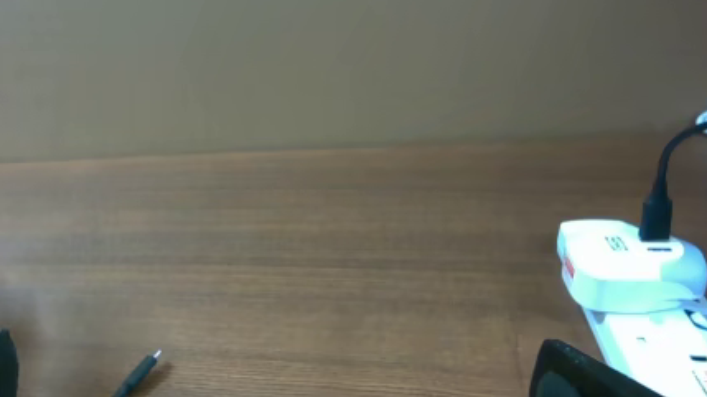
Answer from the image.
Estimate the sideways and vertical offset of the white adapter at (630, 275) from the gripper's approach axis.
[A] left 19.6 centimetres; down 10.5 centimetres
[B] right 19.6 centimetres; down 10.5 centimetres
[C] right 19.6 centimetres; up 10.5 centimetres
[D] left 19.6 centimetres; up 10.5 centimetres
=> B
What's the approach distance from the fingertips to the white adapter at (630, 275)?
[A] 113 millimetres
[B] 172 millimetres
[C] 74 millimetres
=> B
